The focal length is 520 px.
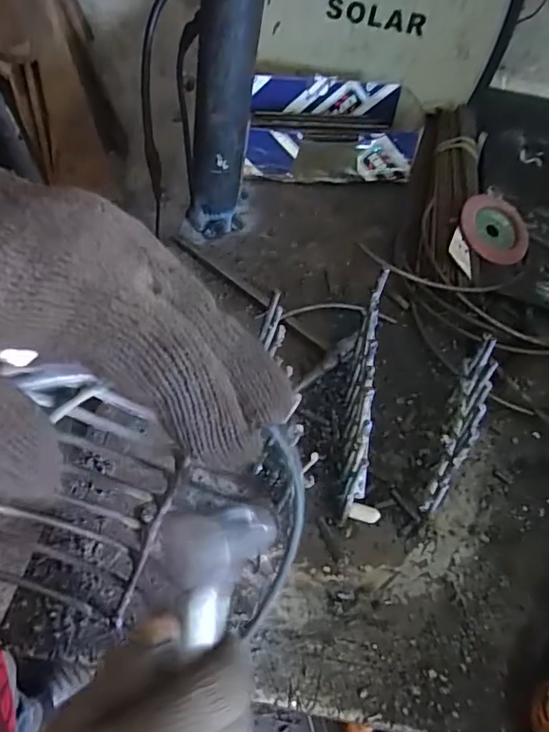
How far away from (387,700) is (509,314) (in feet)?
1.258

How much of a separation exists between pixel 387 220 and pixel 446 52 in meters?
0.266

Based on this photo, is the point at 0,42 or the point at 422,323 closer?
the point at 422,323

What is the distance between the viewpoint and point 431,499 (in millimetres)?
358

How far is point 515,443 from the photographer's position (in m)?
0.456

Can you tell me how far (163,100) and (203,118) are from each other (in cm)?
63.2

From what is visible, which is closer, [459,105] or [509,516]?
[509,516]

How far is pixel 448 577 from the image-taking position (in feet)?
1.236

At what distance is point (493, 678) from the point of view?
13.21 inches

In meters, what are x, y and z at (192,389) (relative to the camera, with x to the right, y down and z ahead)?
(-0.024, 0.007, 0.154)

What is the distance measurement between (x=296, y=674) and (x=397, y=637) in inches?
2.84

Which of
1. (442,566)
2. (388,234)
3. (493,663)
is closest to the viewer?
(493,663)

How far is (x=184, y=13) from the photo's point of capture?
833 mm

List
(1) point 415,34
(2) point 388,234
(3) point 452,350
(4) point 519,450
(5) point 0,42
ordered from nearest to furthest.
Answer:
(4) point 519,450, (3) point 452,350, (2) point 388,234, (1) point 415,34, (5) point 0,42

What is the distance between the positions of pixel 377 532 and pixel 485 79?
2.216 feet

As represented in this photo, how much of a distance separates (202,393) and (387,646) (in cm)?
27.0

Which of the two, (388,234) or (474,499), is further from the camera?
(388,234)

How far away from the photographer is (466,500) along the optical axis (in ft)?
1.367

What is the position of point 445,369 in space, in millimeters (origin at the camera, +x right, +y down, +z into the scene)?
(163, 4, 500)

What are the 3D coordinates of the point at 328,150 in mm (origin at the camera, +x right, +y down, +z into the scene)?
(63, -253, 616)

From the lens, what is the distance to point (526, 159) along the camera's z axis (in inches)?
28.41

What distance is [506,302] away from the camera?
21.45 inches

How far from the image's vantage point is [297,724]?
1.041 m
